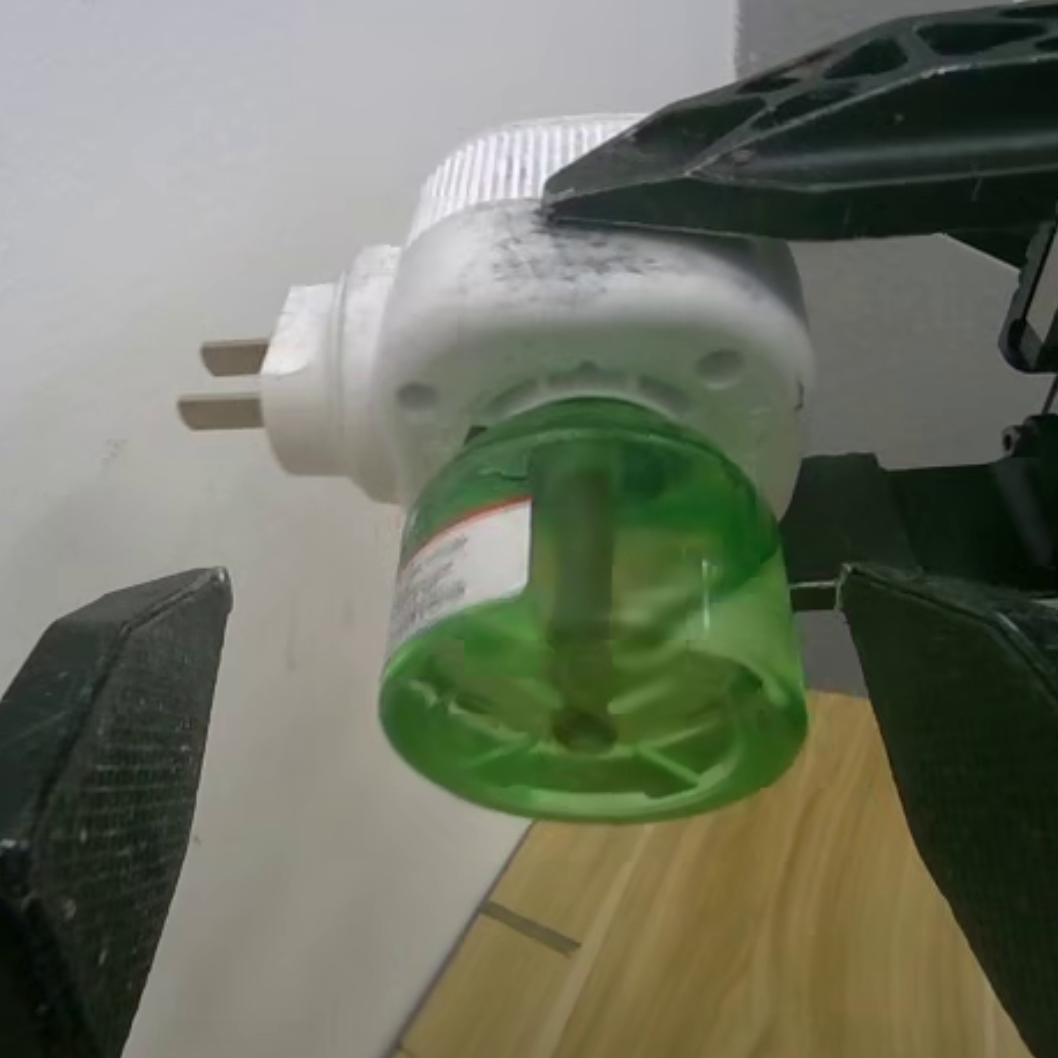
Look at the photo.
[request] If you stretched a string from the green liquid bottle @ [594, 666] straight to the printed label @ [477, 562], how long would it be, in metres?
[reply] 0.015 m
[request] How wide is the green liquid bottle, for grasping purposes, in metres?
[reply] 0.040 m
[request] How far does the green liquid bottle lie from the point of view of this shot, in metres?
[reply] 0.086 m
